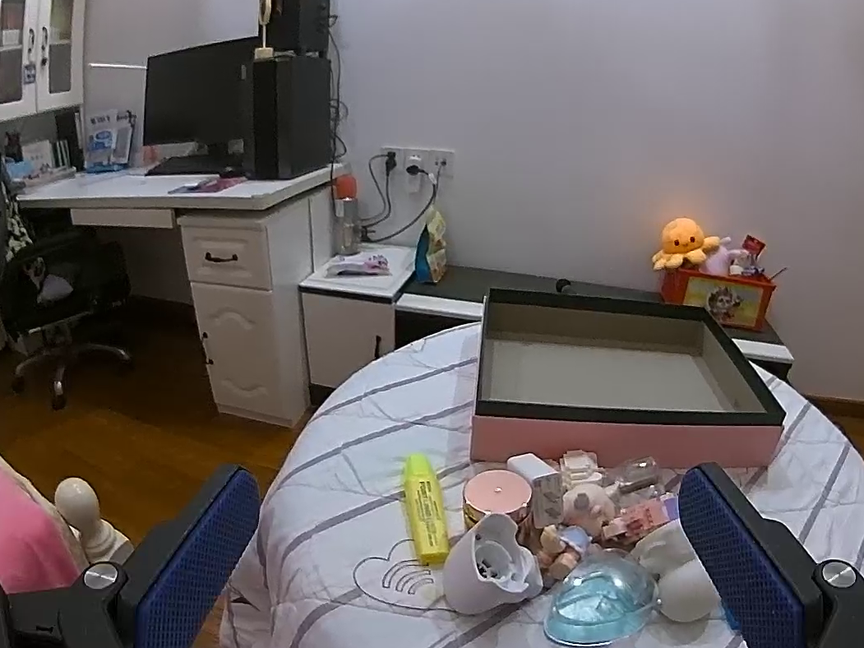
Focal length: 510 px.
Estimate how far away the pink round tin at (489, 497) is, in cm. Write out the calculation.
Physical span ≈ 4.5 cm
Opposite edges: (462, 501), (531, 493)
Apparent span = √((531 - 462)² + (501 - 493)²) = 69 px
Distance = focal length × physical span / apparent span = 510 × 4.5 / 69 = 33.3 cm
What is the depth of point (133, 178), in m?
1.53
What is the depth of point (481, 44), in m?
1.42
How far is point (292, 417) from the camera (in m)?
1.50
